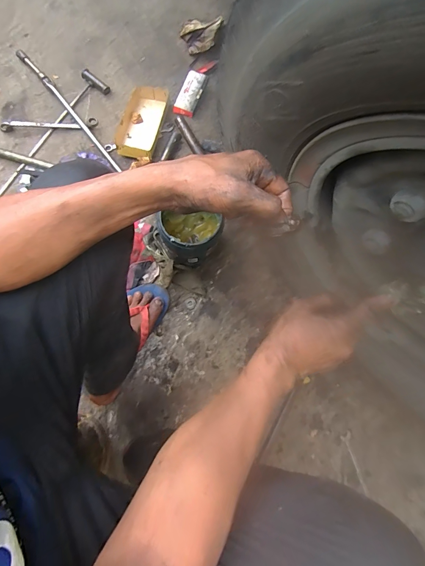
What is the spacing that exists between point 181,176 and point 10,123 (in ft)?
2.522

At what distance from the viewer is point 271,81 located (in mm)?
280

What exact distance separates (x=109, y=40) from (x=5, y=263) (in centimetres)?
89.7

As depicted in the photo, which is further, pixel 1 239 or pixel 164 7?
pixel 164 7

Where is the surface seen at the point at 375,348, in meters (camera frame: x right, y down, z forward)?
(0.264, 0.098, 0.571)

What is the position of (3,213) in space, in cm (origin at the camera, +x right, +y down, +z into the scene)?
(-19.4, -6.5, 27.1)

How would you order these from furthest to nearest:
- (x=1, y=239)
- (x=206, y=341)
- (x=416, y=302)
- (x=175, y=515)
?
(x=206, y=341), (x=416, y=302), (x=175, y=515), (x=1, y=239)

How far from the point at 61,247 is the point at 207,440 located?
0.247m

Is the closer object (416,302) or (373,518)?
(373,518)

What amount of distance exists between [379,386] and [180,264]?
495mm

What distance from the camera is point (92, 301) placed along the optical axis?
387 millimetres

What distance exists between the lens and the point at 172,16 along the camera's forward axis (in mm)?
852

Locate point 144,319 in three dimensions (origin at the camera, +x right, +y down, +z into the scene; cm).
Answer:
(-15.1, 7.0, 69.5)

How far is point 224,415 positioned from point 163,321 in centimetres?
39.7

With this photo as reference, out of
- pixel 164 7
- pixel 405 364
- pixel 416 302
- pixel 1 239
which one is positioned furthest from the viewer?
pixel 164 7

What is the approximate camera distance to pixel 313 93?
0.259 meters

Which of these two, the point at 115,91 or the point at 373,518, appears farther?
the point at 115,91

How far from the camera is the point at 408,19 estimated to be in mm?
167

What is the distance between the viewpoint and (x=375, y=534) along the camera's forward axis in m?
0.348

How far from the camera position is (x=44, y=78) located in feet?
2.466

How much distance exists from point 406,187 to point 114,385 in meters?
0.558

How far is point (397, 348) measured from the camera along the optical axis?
0.533 metres

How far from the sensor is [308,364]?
0.412 metres
